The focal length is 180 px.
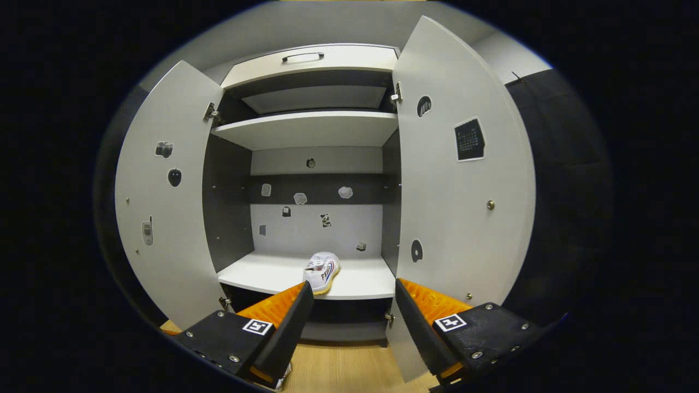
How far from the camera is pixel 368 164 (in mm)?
638

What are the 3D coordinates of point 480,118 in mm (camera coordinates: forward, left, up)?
(101, -111, 80)

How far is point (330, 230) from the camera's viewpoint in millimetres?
647

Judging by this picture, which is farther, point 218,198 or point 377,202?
point 377,202

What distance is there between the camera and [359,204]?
25.41 inches

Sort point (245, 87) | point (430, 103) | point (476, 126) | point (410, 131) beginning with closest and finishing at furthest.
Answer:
point (476, 126)
point (430, 103)
point (410, 131)
point (245, 87)

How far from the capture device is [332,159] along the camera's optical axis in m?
0.631

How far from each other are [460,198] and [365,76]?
45.1cm

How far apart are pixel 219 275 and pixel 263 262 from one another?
18.2 centimetres

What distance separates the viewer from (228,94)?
1.116ft

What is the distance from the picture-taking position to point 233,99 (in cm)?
37.5

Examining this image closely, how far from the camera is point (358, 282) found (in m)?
0.417

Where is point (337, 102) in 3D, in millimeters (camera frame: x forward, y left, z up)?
(557, 50, 420)

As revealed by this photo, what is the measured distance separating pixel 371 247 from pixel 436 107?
1.958 ft

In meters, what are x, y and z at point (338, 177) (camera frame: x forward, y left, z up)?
(0.636, 0.045, 0.101)

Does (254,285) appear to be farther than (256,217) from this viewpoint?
No

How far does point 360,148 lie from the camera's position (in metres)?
0.633

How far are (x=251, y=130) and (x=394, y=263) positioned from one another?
578 millimetres

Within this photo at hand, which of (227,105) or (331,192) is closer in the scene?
(227,105)

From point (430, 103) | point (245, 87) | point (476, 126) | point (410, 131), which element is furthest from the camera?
point (245, 87)

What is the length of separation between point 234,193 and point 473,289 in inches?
26.06

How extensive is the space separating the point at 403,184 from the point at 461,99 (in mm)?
209

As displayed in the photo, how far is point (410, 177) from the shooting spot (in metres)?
0.277
